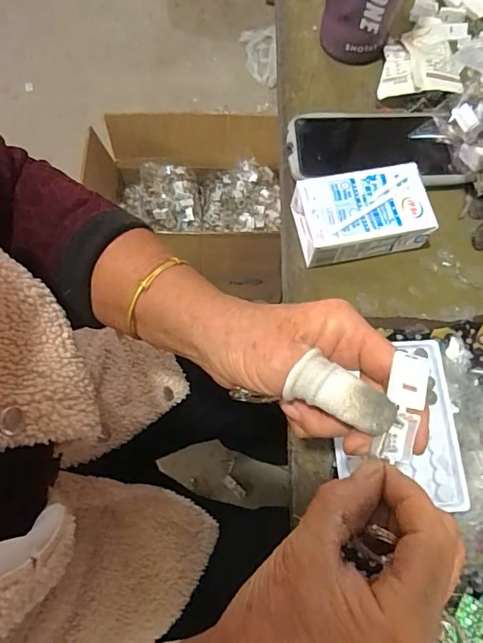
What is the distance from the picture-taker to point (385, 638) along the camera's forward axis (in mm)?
175

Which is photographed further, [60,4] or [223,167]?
[60,4]

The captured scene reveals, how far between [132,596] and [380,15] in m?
0.599

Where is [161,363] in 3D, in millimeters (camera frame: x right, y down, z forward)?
(-90, 47, 527)

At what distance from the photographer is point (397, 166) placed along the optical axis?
40.7 cm

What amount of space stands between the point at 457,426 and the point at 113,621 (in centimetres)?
35.5

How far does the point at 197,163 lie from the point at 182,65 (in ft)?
1.613

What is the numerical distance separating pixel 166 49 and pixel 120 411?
1.277 meters

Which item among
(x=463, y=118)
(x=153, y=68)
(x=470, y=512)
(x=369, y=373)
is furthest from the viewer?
(x=153, y=68)

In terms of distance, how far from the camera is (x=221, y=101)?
137.0 centimetres

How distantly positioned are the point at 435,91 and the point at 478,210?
128 millimetres

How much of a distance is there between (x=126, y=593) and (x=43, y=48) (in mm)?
1534

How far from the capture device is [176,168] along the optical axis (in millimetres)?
1010

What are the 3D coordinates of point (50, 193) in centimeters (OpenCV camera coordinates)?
(-13.2, -8.9, 32.4)

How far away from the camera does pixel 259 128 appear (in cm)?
96.4

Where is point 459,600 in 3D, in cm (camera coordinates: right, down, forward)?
(15.2, 19.6, 32.9)

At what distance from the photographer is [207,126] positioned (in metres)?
0.969

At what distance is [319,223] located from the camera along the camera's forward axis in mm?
390

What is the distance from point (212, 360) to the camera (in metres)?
0.266

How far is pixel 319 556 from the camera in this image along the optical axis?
20.3 cm

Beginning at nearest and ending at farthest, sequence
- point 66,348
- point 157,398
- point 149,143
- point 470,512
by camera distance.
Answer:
1. point 66,348
2. point 470,512
3. point 157,398
4. point 149,143

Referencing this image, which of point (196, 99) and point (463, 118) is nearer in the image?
point (463, 118)
